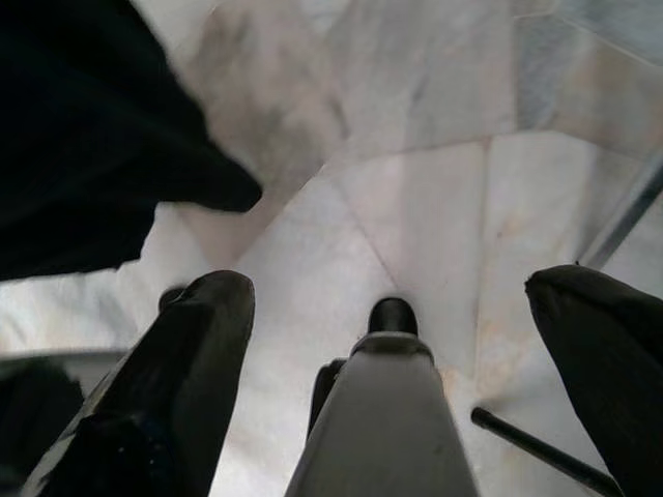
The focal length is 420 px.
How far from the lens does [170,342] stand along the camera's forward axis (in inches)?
2.59

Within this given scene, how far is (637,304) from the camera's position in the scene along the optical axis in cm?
7.1

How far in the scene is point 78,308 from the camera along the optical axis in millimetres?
666

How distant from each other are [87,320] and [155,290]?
0.413 feet

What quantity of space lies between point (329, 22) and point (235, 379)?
2.142 feet

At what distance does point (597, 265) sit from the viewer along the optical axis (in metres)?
0.56

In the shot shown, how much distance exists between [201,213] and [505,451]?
1.819 feet

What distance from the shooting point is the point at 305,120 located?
631mm

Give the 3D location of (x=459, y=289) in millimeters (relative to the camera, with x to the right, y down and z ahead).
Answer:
(179, 69, 594)

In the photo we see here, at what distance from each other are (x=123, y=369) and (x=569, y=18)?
2.382 ft

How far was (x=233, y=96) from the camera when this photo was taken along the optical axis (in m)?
0.65

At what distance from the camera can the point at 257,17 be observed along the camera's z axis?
25.61 inches

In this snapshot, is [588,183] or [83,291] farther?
[83,291]

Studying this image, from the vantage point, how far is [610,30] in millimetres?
588

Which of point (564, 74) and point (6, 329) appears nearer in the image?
point (564, 74)

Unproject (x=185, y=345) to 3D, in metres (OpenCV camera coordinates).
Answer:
(-0.023, 0.016, 0.065)

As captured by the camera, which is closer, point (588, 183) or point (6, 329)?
point (588, 183)

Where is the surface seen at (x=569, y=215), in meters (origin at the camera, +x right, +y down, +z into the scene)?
(0.329, -0.034, 0.582)

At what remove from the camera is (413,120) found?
61.1cm

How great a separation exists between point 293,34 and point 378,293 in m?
0.41

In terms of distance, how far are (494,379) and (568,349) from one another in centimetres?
55.3
